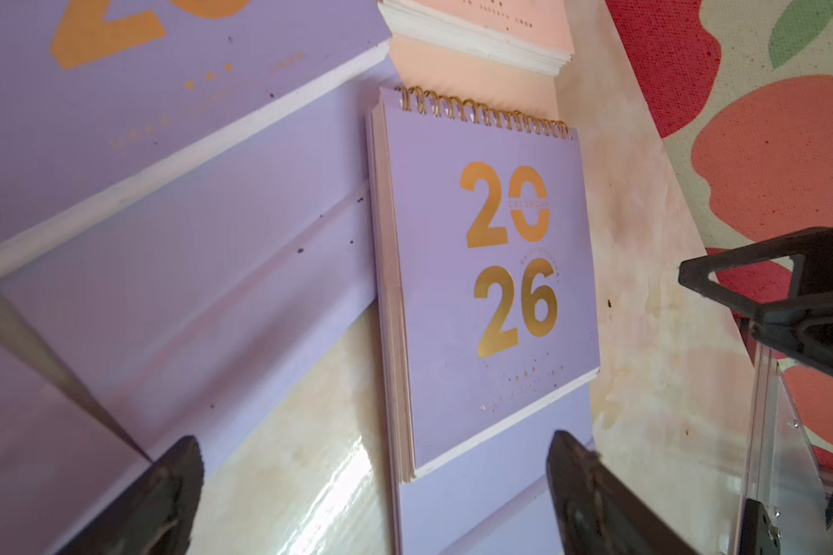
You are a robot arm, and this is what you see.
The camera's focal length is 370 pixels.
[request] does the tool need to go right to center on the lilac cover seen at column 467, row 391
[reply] yes
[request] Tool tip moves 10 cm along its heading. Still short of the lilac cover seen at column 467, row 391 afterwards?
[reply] no
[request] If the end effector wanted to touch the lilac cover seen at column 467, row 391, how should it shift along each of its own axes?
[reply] 4.1 cm right, 3.7 cm down, 5.2 cm forward
